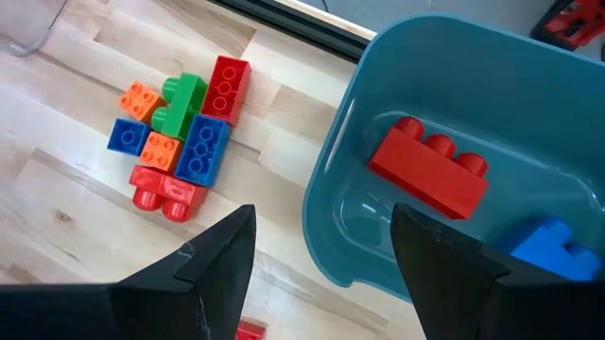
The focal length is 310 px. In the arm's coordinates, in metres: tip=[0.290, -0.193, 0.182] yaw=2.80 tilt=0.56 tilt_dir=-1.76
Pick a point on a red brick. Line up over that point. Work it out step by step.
Red brick: pixel (430, 170)
Where the gripper would land: (331, 223)
Error right in the image ≈ 0.086 m
Error up in the image ≈ 0.045 m
Image right, in the arm's axes = (cos(yaw), sin(yaw)) = (cos(2.80), sin(2.80)) = (-0.942, 0.335)
Image up, in the arm's axes = (-sin(yaw), cos(yaw)) = (-0.335, -0.942)
Move = error right · image right + error up · image up = 0.086 · (-0.942, 0.335) + 0.045 · (-0.335, -0.942) = (-0.096, -0.014) m
Goal = tip + move = (0.290, -0.193) + (-0.096, -0.014) = (0.194, -0.207) m
Length of the move = √((-0.096)² + (-0.014)²) = 0.097 m
Lined up already (within 0.02 m)? 0.097 ≥ 0.02, so no
